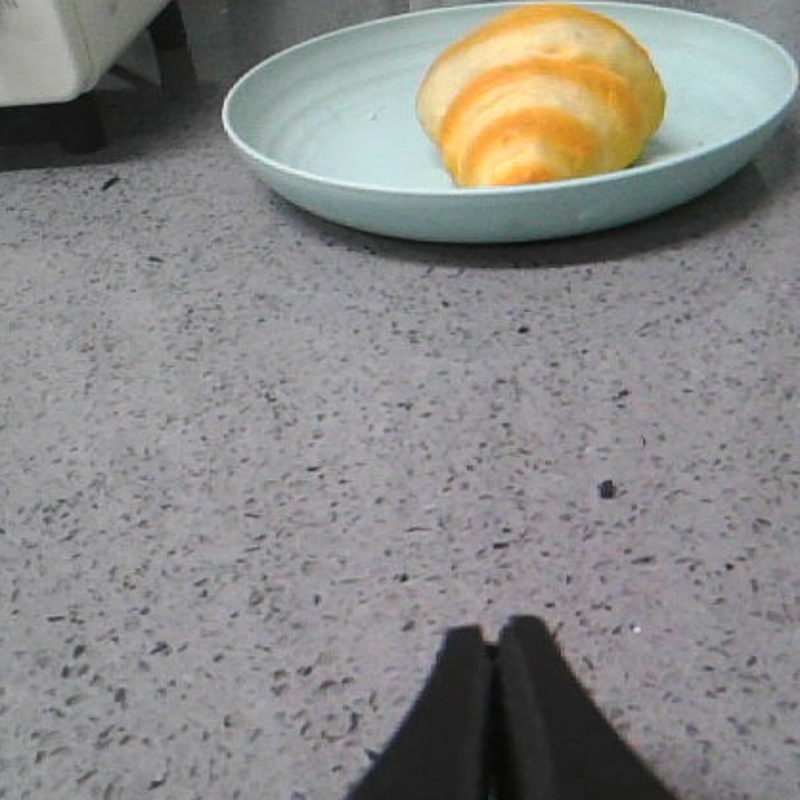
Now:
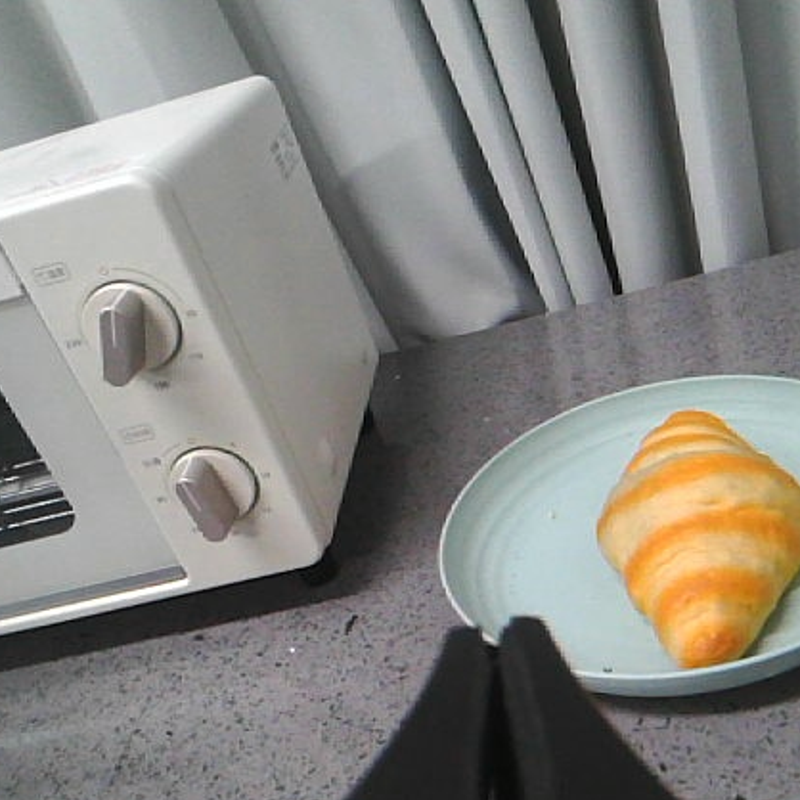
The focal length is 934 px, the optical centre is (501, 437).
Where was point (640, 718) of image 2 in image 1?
[430, 267]
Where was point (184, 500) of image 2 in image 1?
out of view
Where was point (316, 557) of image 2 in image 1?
[73, 93]
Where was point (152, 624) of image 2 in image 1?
out of view
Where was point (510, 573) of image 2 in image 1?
[311, 152]
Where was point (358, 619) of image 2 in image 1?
[120, 180]
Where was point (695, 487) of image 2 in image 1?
[537, 31]
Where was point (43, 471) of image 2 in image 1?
out of view
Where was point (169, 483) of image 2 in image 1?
out of view
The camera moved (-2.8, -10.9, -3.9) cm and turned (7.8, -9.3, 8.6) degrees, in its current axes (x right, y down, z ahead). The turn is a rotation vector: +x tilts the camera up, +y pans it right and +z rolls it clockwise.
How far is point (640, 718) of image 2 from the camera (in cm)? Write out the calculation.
Same point in image 1: (430, 267)
Lens distortion: small
Corrected for the turn = (430, 267) rotated by (-7.8, 9.3, -8.6) degrees = (567, 397)
Disparity in y = 397 - 718 = -321 px
Pixels from centre = 397 - 437 = -40 px
Depth = (focal length * move down - pixels from centre * move ahead) / disparity = (934 * (-10.9) - (-40) * (-3.9)) / (-321) = (-10180.6 - 156) / (-321) = -10336.6 / (-321) = 32.2 cm
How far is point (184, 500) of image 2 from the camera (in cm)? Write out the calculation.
Same point in image 1: out of view, so can't triangulate
Depth by eye ≈ 38.2 cm
